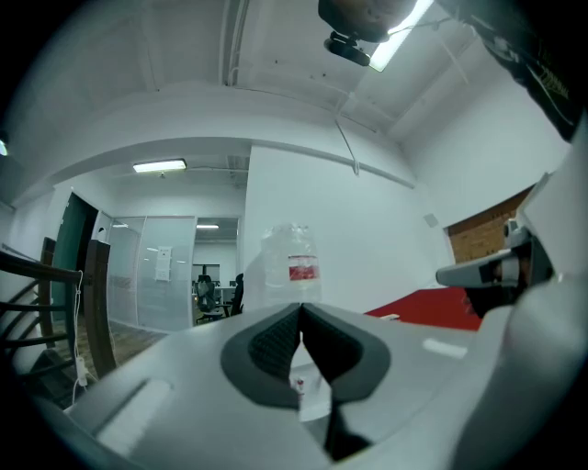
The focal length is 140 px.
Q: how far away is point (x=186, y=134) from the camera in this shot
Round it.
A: 0.80 meters or so.
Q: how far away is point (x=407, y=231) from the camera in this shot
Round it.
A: 1.29 meters or so.
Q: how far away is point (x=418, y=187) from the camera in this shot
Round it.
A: 1.68 meters or so.
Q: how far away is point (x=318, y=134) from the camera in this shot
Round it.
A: 1.23 meters or so.
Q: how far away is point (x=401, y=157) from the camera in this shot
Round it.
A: 1.78 meters or so.
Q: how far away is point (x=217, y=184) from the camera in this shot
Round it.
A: 2.62 meters or so.
